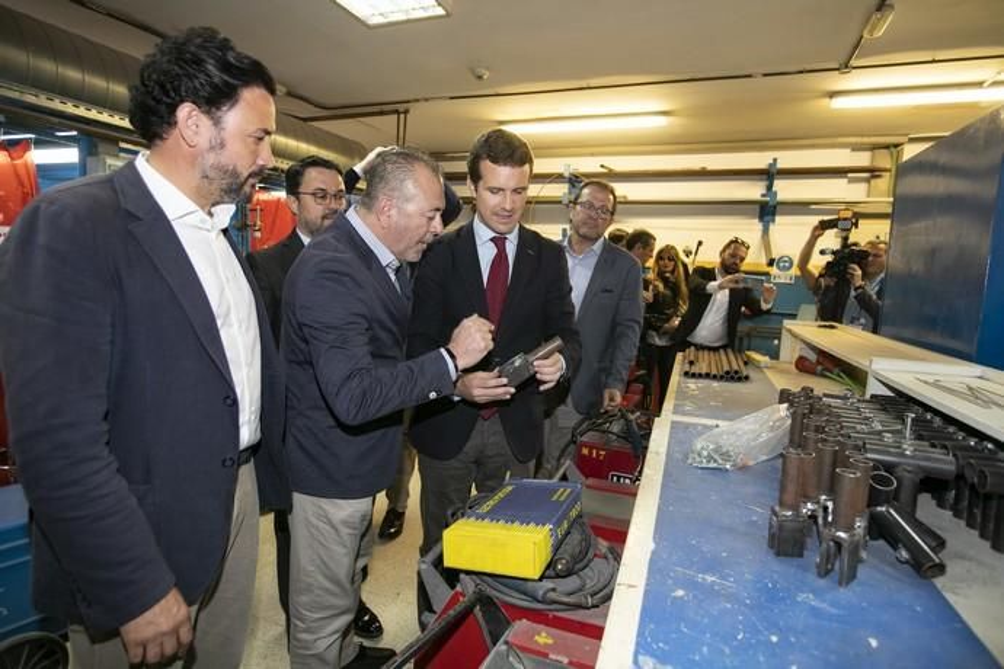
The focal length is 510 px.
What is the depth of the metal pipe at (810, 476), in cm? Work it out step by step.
Opposite edges: (805, 450), (805, 501)
Physical size ≈ 10.4 cm
Size in pixels = 501 - 450 = 51 px
Depth = focal length * physical size / size in pixels = 510 * 10.4 / 51 = 104.0 cm
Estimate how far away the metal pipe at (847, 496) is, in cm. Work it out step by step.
Opposite edges: (851, 468), (846, 531)
Physical size ≈ 11.7 cm
Size in pixels = sqrt((851 - 846)^2 + (531 - 468)^2) = 63 px
Depth = focal length * physical size / size in pixels = 510 * 11.7 / 63 = 94.7 cm
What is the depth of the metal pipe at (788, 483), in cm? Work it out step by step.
Opposite edges: (795, 448), (788, 511)
Physical size ≈ 12.6 cm
Size in pixels = sqrt((795 - 788)^2 + (511 - 448)^2) = 63 px
Depth = focal length * physical size / size in pixels = 510 * 12.6 / 63 = 102.0 cm
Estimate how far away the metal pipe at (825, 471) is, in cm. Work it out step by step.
Opposite edges: (827, 440), (822, 495)
Physical size ≈ 11.3 cm
Size in pixels = sqrt((827 - 822)^2 + (495 - 440)^2) = 55 px
Depth = focal length * physical size / size in pixels = 510 * 11.3 / 55 = 104.8 cm
